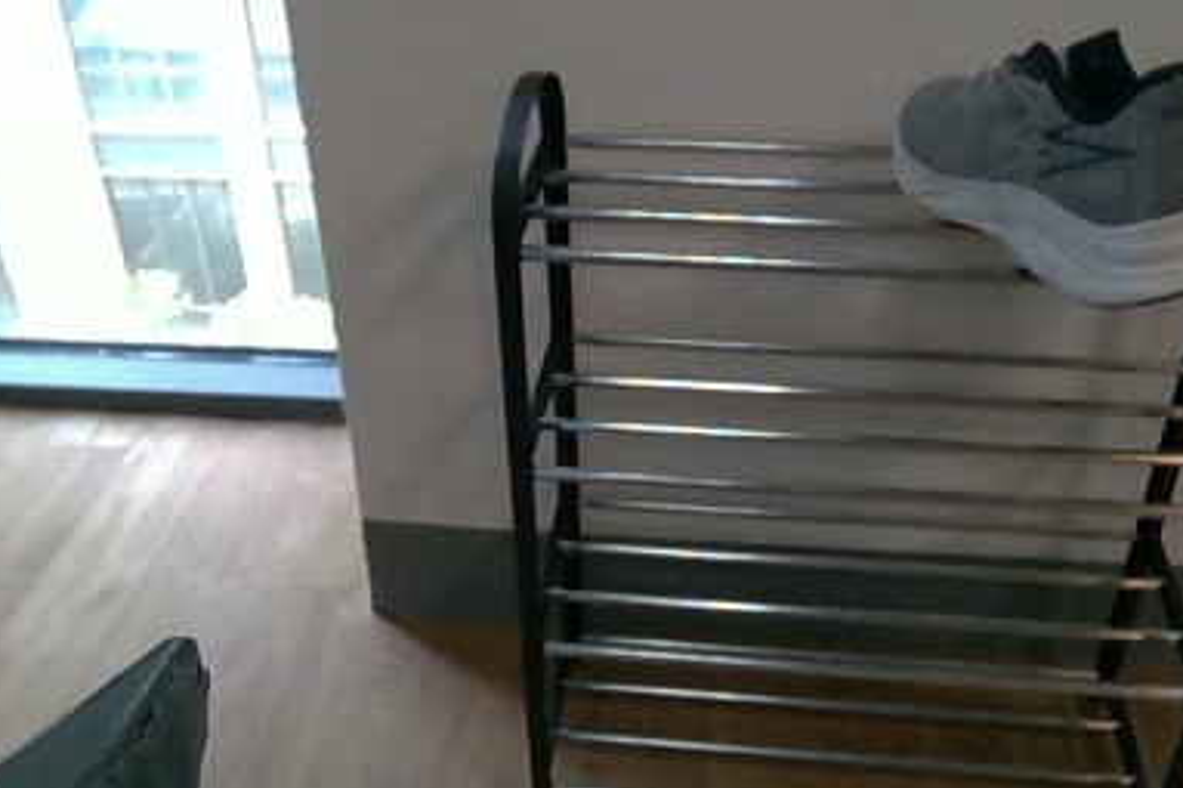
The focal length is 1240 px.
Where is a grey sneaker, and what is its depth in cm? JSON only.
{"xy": [1067, 159], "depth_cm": 61.6}
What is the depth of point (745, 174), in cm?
88.1
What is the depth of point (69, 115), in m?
1.409
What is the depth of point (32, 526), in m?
1.309
